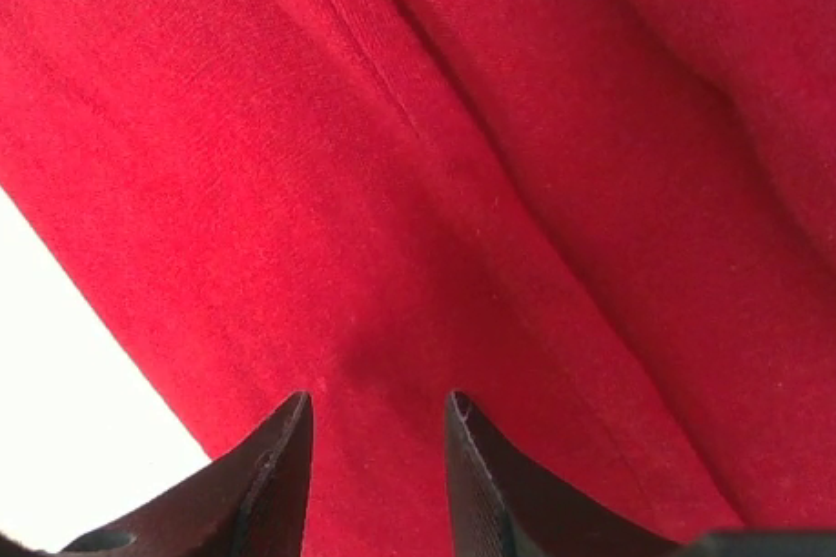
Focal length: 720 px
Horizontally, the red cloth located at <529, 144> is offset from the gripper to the right.
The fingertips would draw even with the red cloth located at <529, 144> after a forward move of 2.5 centimeters.
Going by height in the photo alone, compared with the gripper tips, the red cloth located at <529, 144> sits higher.
